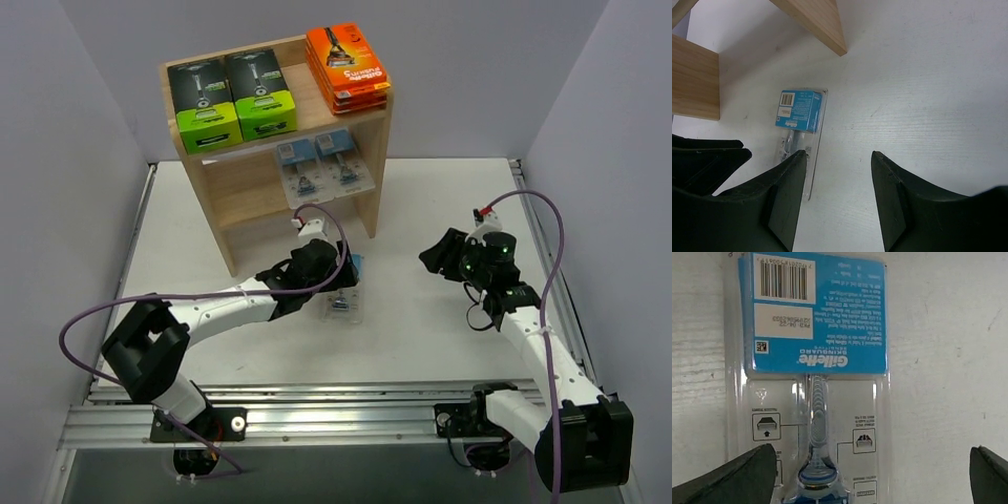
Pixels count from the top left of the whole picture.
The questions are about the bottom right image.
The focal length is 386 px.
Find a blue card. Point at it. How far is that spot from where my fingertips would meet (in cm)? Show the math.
Where the fingertips would meet: pixel (873, 453), depth ≈ 14.9 cm
Blue card: pixel (816, 336), depth ≈ 22.0 cm
Ahead = object depth - fingertip depth = 22.0 - 14.9 = 7.1 cm
Right of the fingertips ≈ -3.5 cm
Down from the fingertips ≈ -5.8 cm
Straight-line distance = √(ahead² + right² + down²) = √(7.1² + (-3.5)² + (-5.8)²) = 9.8 cm
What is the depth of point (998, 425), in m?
0.306
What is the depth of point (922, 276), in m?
0.275
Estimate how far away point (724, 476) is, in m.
0.107
